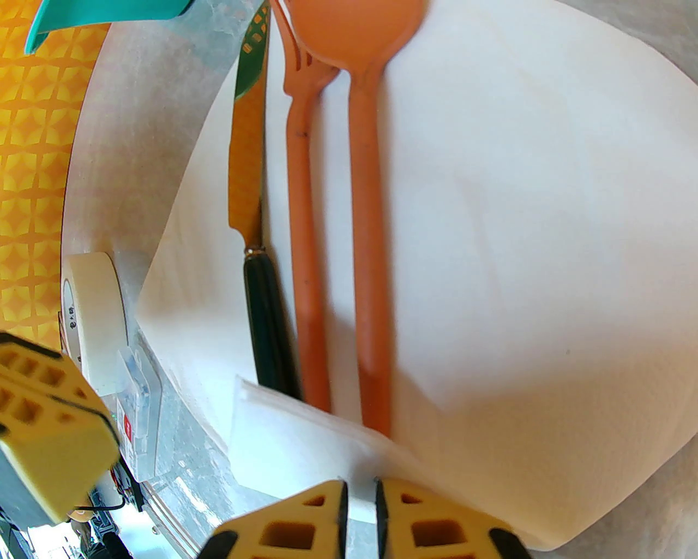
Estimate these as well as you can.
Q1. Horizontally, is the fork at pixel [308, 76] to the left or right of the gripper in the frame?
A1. left

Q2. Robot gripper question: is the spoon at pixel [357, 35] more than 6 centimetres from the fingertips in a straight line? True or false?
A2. true

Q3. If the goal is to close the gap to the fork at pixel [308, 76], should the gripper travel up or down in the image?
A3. up

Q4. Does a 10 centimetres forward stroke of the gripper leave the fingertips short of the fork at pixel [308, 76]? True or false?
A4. false

